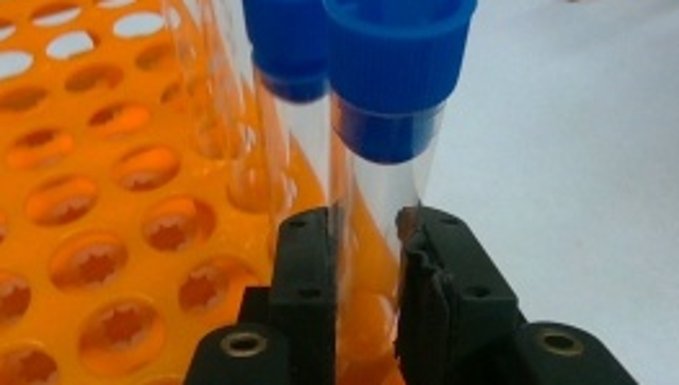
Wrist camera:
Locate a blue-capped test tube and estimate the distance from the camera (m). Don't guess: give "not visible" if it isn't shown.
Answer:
(x=385, y=171), 0.068 meters
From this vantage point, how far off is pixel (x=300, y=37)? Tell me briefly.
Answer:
By my estimate, pixel (x=300, y=37) is 0.073 meters from the camera.
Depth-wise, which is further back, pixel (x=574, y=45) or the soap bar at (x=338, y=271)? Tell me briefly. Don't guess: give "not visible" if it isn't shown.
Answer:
not visible
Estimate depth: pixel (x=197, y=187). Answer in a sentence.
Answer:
From the viewpoint of this photo, pixel (x=197, y=187) is 0.142 meters away.
